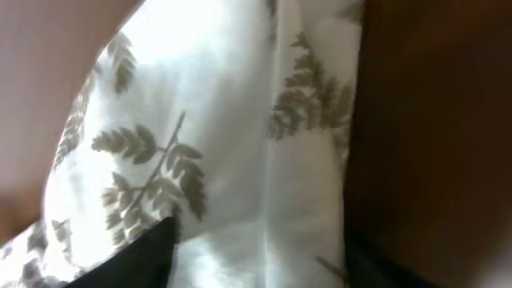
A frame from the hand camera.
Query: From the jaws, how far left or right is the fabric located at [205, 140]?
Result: left: 1.6 cm
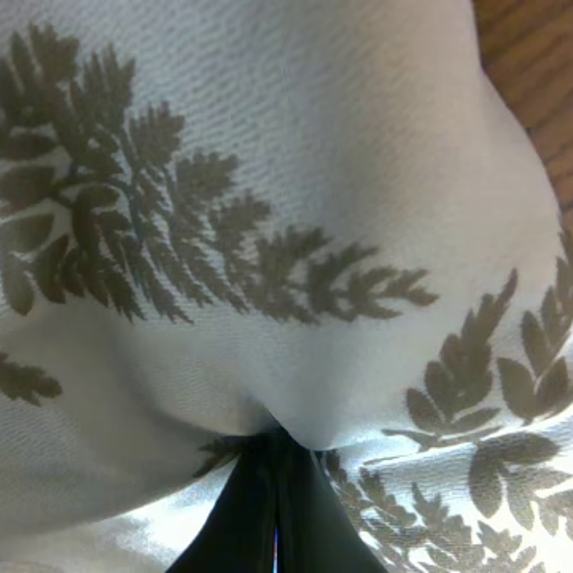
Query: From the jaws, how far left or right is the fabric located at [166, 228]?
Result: left: 1.5 cm
